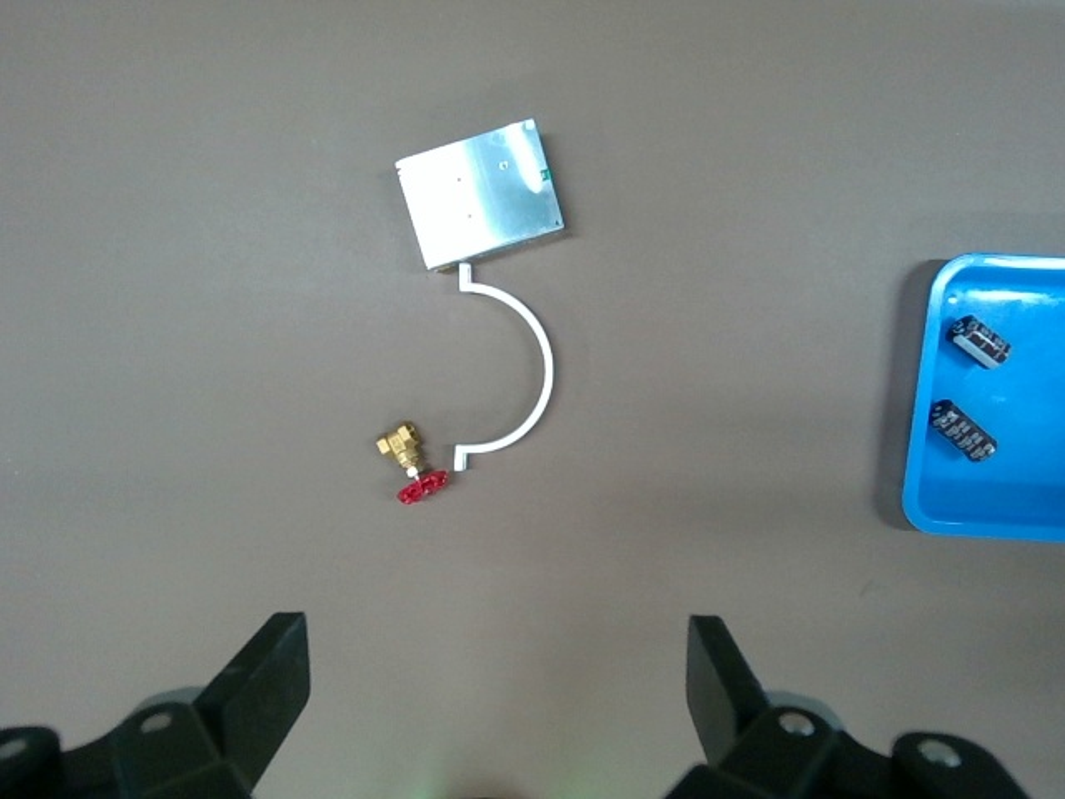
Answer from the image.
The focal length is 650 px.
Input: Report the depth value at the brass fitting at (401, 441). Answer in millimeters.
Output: 626 mm.
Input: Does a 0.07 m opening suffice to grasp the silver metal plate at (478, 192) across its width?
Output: Nope.
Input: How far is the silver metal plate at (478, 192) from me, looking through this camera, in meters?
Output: 0.574 m.
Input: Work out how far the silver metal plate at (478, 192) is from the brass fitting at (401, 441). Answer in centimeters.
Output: 24.4 cm.
